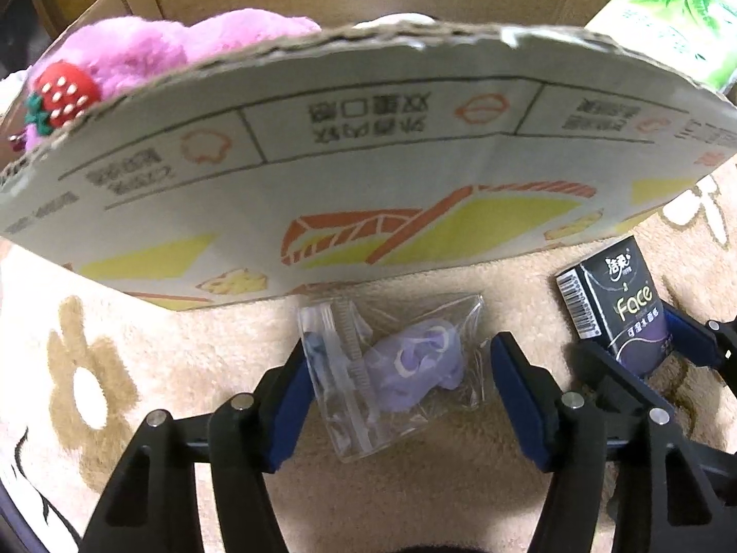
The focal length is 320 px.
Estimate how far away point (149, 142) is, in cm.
3.0
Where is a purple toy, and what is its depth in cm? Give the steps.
Pixel: (421, 358)
Opposite edges: (372, 384), (460, 344)
Size in pixels = sqrt((460 - 372)^2 + (384 - 344)^2) = 97 px
Physical size ≈ 3.5 cm
Depth = focal length * physical size / size in pixels = 320 * 3.5 / 97 = 11.5 cm
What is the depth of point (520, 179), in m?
0.066
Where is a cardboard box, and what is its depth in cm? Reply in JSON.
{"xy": [341, 154], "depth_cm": 4.6}
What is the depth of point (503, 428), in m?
0.113
